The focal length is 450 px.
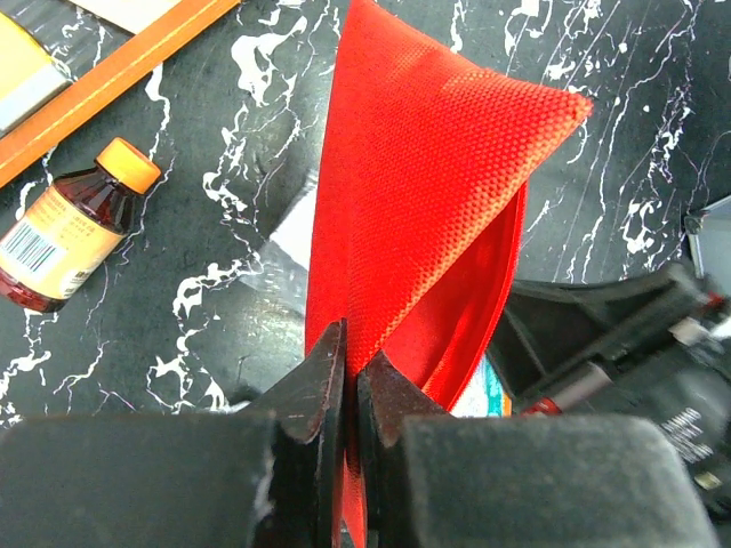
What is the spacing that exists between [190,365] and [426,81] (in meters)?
0.255

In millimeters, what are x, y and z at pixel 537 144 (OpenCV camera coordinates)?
(32, -24, 79)

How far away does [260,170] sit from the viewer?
28.1 cm

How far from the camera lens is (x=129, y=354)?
0.288 metres

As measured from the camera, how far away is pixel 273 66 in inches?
10.60

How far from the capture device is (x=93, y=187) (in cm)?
23.0

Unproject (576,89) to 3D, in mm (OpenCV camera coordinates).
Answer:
(156, -134, 316)

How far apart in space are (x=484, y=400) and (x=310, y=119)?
0.802 feet

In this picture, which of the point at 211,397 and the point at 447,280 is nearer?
the point at 447,280

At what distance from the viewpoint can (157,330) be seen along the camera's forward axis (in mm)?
288

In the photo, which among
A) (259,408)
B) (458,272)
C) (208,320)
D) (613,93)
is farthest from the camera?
(613,93)

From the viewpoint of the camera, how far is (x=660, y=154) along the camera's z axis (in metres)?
0.343

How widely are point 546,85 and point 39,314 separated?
0.365 m

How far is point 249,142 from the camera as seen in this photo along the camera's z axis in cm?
27.6

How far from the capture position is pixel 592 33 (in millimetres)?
309

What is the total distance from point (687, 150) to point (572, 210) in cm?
10.9

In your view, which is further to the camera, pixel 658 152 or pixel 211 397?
pixel 658 152

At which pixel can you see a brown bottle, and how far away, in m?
[70,234], 0.226 m
